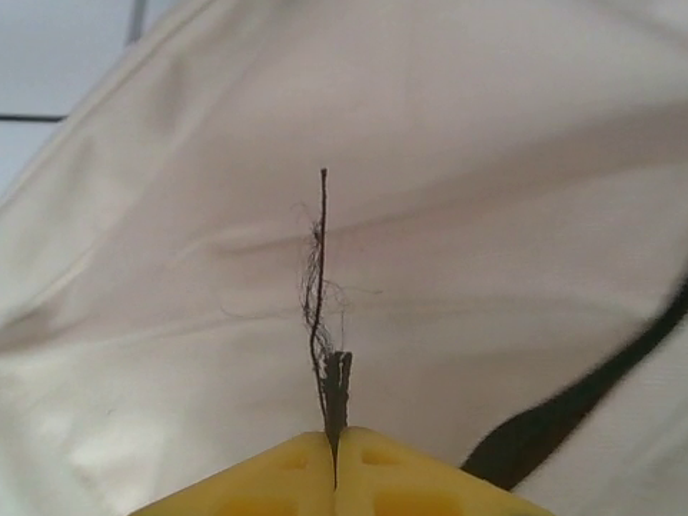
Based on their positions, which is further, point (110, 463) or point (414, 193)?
point (414, 193)

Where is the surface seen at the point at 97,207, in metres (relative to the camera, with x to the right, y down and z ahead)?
(-0.098, -0.020, 0.221)

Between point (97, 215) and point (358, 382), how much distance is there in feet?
0.399

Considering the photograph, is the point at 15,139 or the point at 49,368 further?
the point at 15,139

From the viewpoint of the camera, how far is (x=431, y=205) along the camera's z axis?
0.237m

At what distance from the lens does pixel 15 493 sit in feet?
0.619

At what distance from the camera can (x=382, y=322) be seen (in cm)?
22.0

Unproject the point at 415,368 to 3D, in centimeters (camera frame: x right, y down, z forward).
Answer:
(2.7, 4.1, 21.4)

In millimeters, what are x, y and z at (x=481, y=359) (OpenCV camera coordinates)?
(52, 38, 216)

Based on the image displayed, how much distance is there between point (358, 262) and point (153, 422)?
9.8 cm

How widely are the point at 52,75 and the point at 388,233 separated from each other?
0.184 meters

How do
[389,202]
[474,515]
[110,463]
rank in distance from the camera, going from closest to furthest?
1. [474,515]
2. [110,463]
3. [389,202]

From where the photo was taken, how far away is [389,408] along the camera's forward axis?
0.209 meters

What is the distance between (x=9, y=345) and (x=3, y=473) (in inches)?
1.78

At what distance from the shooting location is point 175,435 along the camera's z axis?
0.201 m

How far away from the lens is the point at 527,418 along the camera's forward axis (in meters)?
0.210

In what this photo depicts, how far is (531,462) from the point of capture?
0.203 metres

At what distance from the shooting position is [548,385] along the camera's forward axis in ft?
0.701

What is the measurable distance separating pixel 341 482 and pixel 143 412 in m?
0.152

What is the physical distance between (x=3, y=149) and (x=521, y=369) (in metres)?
0.249

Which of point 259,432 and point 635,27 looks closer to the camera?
point 259,432

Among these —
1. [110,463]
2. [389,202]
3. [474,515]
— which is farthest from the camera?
[389,202]

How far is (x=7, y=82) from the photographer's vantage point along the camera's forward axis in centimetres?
26.8
